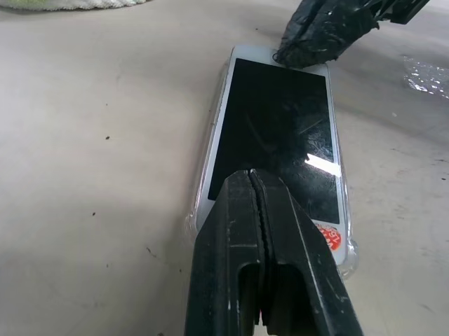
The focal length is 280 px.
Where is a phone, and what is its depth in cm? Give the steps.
Pixel: (273, 122)
Edges: (207, 140), (343, 169)
Apparent size = sqrt((343 - 207)^2 + (169 - 140)^2) = 139 px
Actual size: about 6.0 cm
Depth = focal length * actual size / apparent size = 280 * 6.0 / 139 = 12.1 cm
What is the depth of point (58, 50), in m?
0.153
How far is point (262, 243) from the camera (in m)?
0.061
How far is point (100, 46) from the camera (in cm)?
16.0
